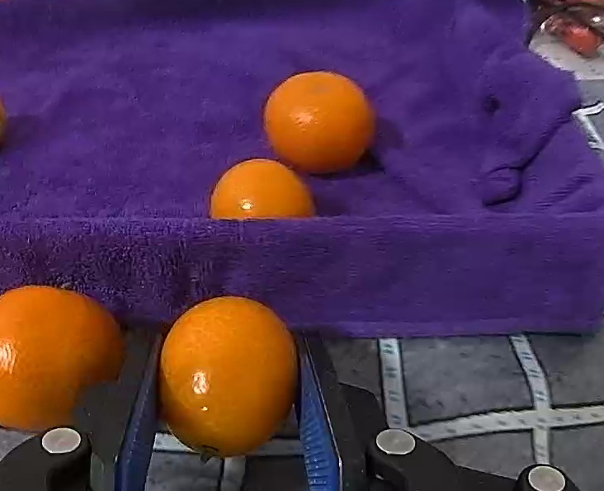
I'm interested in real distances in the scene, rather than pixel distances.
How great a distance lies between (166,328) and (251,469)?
0.051 metres

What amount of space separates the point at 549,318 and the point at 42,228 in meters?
0.150

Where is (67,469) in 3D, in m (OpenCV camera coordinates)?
(-0.036, 0.037, 0.069)

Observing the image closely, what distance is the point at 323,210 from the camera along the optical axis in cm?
17.7

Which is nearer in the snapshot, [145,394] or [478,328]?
[145,394]

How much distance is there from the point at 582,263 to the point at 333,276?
2.95 inches

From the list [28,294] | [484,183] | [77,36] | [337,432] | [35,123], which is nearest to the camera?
[337,432]

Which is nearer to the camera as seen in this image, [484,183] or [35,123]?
[484,183]

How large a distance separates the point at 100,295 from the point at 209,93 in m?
0.122

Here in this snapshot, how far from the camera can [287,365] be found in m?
0.105

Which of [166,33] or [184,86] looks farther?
[166,33]

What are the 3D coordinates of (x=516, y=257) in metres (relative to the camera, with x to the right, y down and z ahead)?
(0.060, 0.004, 0.133)

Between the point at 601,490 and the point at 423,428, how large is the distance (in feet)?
0.190

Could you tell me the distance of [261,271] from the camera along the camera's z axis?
134mm

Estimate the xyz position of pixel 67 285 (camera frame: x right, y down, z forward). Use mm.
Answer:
(-69, 13, 140)

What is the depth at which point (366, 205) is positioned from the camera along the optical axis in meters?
0.180

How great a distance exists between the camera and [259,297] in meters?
0.139

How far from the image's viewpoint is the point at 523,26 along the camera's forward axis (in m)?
0.270

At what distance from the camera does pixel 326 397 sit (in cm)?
9.5

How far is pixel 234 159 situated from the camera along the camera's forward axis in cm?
19.5

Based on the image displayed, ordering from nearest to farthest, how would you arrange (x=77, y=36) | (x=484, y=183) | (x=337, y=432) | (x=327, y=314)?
(x=337, y=432) < (x=327, y=314) < (x=484, y=183) < (x=77, y=36)

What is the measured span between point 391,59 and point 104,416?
225 millimetres

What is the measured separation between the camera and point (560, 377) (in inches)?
5.35
